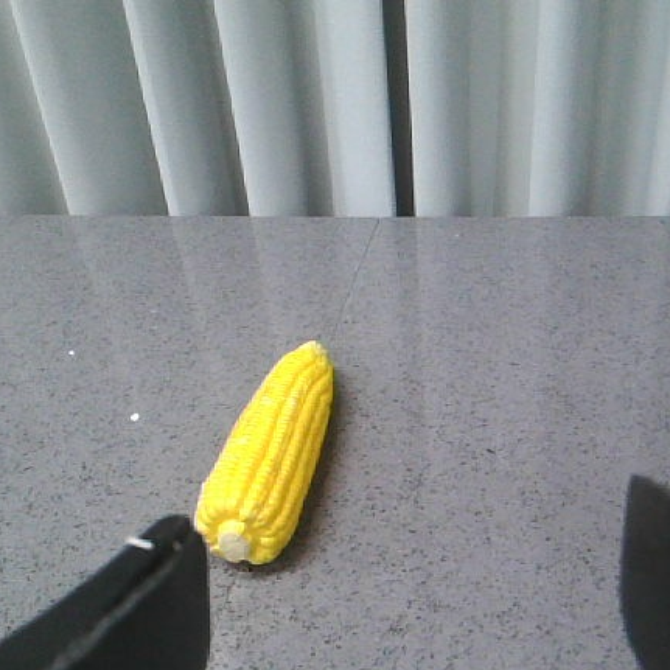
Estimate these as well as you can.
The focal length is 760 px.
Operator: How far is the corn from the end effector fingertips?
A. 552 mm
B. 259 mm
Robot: B
